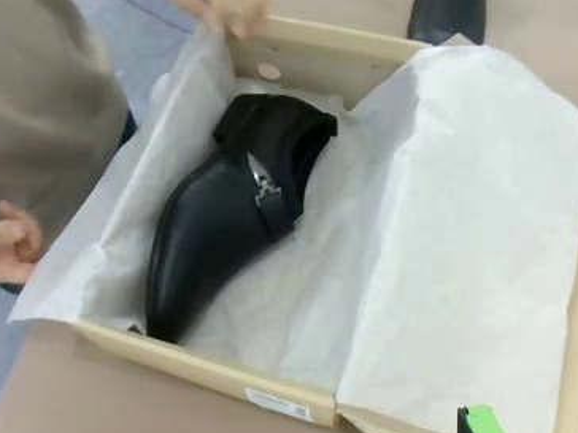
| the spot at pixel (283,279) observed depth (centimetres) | 53.8 |
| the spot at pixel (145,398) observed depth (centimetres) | 49.6 |
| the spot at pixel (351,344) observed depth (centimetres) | 38.2 |
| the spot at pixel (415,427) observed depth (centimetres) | 38.1 |
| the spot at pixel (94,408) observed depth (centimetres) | 49.4 |
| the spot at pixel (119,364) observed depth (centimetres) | 51.3 |
